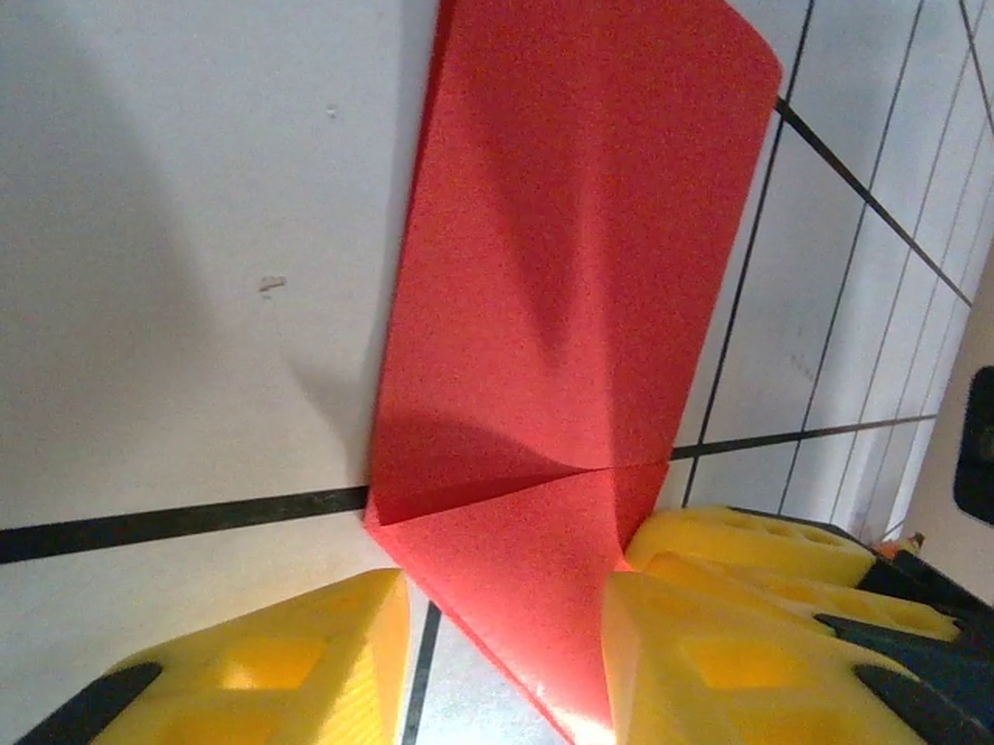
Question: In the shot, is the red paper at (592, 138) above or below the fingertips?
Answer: above

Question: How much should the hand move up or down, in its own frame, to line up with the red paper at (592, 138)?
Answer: 61 mm up

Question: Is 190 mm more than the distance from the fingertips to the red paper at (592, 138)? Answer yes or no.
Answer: yes

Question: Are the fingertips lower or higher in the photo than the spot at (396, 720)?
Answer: higher

